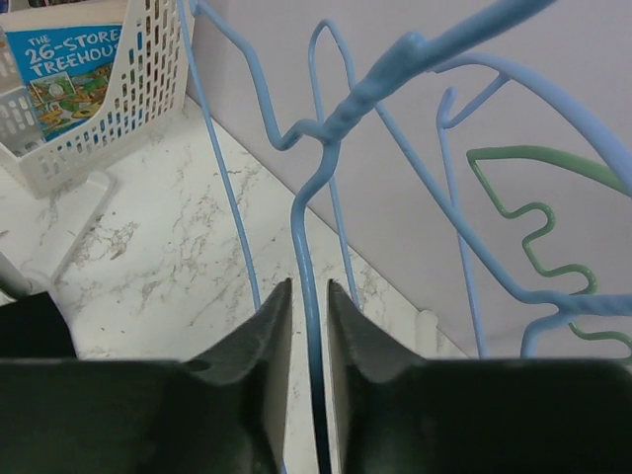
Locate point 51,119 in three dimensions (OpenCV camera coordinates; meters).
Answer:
(-0.331, -0.149, 0.482)

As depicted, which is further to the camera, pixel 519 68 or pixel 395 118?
pixel 395 118

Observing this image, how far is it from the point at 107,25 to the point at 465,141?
1.336 ft

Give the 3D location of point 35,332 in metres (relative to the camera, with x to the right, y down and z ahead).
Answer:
(-0.314, 0.106, 0.429)

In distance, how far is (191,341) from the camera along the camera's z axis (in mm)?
511

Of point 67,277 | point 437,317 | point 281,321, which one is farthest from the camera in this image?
point 437,317

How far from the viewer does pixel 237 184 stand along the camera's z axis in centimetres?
63.0

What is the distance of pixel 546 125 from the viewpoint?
365mm

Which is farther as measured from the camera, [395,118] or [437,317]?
[437,317]

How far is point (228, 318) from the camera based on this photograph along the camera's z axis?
541 mm

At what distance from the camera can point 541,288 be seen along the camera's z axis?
486 mm

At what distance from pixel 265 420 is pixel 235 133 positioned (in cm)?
64.6

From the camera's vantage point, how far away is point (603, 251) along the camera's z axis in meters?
0.404

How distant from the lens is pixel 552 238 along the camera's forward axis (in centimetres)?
43.3

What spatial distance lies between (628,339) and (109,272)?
64.8 centimetres

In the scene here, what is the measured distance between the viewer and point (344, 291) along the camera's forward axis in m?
0.130

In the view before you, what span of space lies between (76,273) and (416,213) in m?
0.454
